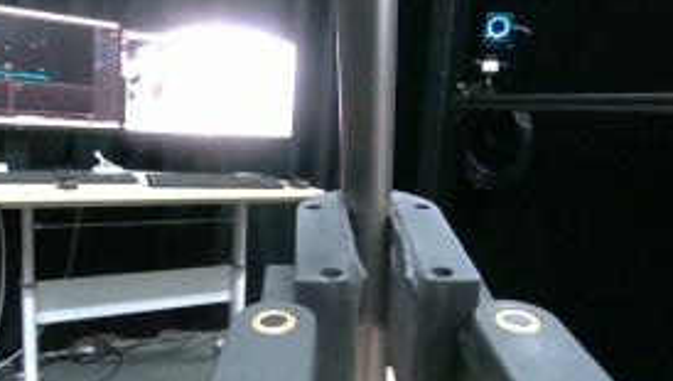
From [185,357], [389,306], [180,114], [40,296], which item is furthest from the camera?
[185,357]

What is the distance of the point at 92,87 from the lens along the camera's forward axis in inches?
66.29

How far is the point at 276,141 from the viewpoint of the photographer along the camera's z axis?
2222 mm

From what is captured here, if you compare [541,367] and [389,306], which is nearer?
[541,367]

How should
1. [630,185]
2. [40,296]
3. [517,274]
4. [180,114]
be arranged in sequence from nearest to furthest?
[630,185]
[517,274]
[40,296]
[180,114]

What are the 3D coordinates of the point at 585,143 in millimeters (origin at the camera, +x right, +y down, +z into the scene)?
(586, -109, 1288)

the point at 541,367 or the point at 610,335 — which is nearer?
the point at 541,367

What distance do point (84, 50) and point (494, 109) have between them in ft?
4.114

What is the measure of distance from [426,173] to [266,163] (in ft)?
2.764

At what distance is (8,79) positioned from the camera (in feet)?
5.069

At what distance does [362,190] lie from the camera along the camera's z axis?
0.096 m

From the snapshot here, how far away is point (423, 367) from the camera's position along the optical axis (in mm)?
80

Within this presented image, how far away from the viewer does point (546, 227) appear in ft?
4.482

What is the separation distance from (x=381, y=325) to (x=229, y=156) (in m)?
2.075

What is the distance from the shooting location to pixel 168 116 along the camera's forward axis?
1828 millimetres

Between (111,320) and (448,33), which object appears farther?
(111,320)

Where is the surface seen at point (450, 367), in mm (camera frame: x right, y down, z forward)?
(17, 27, 80)

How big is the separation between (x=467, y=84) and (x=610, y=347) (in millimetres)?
761

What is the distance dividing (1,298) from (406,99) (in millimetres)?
1502

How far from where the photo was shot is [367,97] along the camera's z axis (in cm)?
9.1

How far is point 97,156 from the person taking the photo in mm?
1704

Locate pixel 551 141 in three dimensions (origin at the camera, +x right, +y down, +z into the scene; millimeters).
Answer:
(536, -122, 1367)

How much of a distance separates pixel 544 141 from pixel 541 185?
0.112 meters
